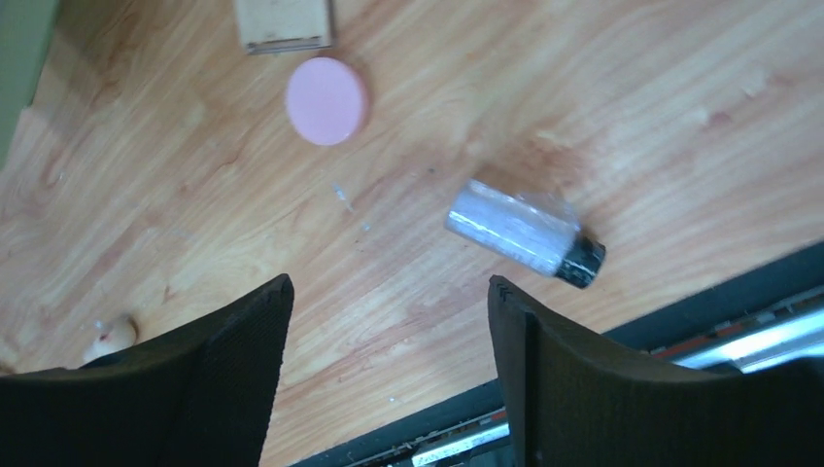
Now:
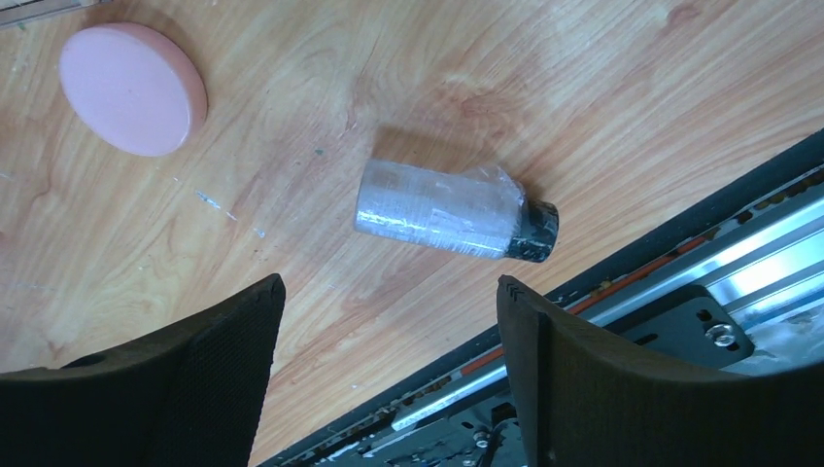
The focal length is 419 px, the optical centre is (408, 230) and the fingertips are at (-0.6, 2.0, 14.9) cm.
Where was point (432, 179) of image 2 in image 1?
[512, 195]
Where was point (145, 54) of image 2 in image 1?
[345, 78]
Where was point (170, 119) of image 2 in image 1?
[343, 122]
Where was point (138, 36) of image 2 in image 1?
[345, 66]
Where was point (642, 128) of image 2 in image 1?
[684, 200]
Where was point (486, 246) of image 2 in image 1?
[543, 257]
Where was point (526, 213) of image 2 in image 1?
[579, 240]
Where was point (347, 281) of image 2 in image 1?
[419, 286]
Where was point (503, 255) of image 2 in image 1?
[554, 273]
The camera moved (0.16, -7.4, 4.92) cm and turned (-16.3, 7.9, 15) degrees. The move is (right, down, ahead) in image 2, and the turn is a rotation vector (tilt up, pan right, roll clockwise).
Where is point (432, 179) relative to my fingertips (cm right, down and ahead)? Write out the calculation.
Same point in image 1: (512, 195)
Lens distortion: small
Corrected for the turn = (512, 195) rotated by (16.3, -7.9, -15) degrees = (429, 52)
Shift in y = 52 - 179 = -127 px
Pixels from centre = 52 - 230 = -178 px
Depth = (focal length * move down - pixels from centre * move ahead) / shift = (419 * (-7.4) - (-178) * 4.92) / (-127) = (-3100.6 - (-875.76)) / (-127) = -2224.84 / (-127) = 17.5 cm
Right of the camera = (x - centre x) * depth / focal length = (432 - 408) * 17.5 / 419 = 1.0 cm
Down from the camera = (y - centre y) * depth / focal length = (179 - 230) * 17.5 / 419 = -2.1 cm
Offset = (right, down, depth) - fingertips = (1.0, -2.1, 17.5) - (-0.6, 2.0, 14.9) = (1.6, -4.1, 2.6) cm
Between the fingers? no
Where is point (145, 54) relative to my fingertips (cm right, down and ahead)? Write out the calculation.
Same point in image 1: (345, 78)
Lens distortion: small
Corrected for the turn = (345, 78) rotated by (16.3, -7.9, -15) degrees = (206, -50)
Shift in y = -50 - 54 = -104 px
Pixels from centre = -50 - 230 = -280 px
Depth = (focal length * move down - pixels from centre * move ahead) / shift = (419 * (-7.4) - (-280) * 4.92) / (-104) = (-3100.6 - (-1377.6)) / (-104) = -1723 / (-104) = 16.6 cm
Right of the camera ≈ -10.6 cm
Down from the camera ≈ -7.0 cm
Offset = (right, down, depth) - fingertips = (-10.6, -7.0, 16.6) - (-0.6, 2.0, 14.9) = (-10.0, -9.0, 1.7) cm
Between the fingers? no
